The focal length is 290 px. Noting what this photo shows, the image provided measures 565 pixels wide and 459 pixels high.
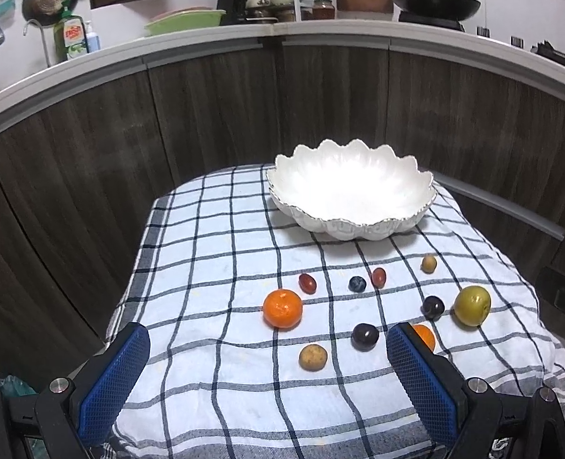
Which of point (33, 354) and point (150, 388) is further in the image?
point (33, 354)

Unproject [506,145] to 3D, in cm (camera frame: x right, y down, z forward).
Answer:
(54.4, -20.9, 52.3)

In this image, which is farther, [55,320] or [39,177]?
[55,320]

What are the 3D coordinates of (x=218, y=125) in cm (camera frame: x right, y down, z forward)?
(-17.7, -29.4, 76.6)

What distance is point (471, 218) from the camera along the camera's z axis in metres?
0.683

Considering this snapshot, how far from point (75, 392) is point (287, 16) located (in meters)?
1.425

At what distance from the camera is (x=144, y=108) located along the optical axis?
570 millimetres

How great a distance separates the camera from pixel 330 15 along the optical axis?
1.030 m

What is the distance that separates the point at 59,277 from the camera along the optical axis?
0.521 meters

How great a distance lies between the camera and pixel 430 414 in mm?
67

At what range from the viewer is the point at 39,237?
459 millimetres

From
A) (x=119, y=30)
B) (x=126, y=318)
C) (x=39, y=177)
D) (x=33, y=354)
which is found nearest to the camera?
(x=126, y=318)

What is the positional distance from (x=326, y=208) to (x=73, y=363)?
31.26 inches

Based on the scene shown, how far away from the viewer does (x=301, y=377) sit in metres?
0.257

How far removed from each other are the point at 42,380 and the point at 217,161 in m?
0.838

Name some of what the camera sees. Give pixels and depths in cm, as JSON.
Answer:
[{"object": "dark plum", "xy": [364, 336], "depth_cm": 27.3}, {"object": "small tan fruit", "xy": [313, 357], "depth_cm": 25.9}]

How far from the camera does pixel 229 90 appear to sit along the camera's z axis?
0.745 metres

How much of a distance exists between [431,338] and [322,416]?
0.131m
